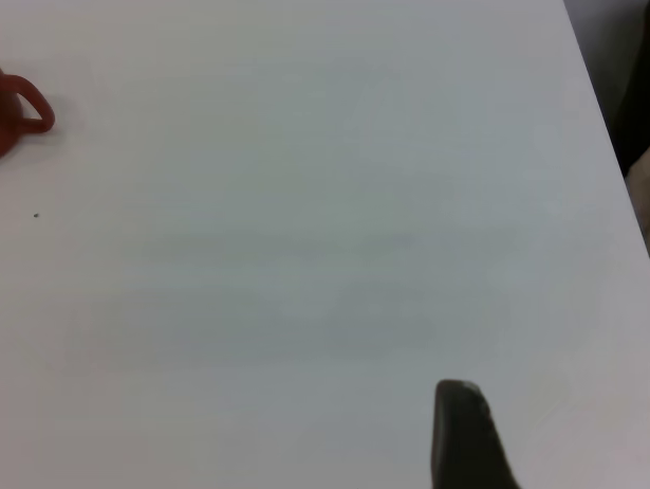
Where along the depth axis is the red cup located at x=10, y=110, counting from the camera? A rough figure will do. Reply in plain English.
Answer: The camera sees the red cup located at x=10, y=110 at a depth of 52 cm.
Give the 3D distance separating the surface at x=125, y=317 and the red cup located at x=10, y=110. A rough figure will do. Reply in plain English.
Answer: The surface at x=125, y=317 and the red cup located at x=10, y=110 are 20 cm apart.
What's the z-distance of the surface at x=609, y=414 from the camera? A rough figure will do. Reply in plain English.
Answer: The camera is separated from the surface at x=609, y=414 by 43 cm.
How far are the surface at x=299, y=478 and the surface at x=50, y=330 from each other? A rough figure will do. Reply in plain English.
Answer: Straight-line distance, the surface at x=299, y=478 to the surface at x=50, y=330: 21 cm.
Tell me the distance from the viewpoint to the surface at x=72, y=470. A rough figure will do. Reply in plain English.
Answer: From the look of it, the surface at x=72, y=470 is 41 cm from the camera.
Estimate depth: the surface at x=50, y=330. A rough figure will do. Reply in plain English.
Answer: The camera sees the surface at x=50, y=330 at a depth of 47 cm.
What is the depth value of the surface at x=175, y=387? A rough figure will do. Reply in plain English.
Answer: The distance between the lens and the surface at x=175, y=387 is 44 cm.
Estimate depth: the surface at x=125, y=317. A rough figure will do. Reply in plain English.
Answer: From where the picture was taken, the surface at x=125, y=317 is about 47 cm away.
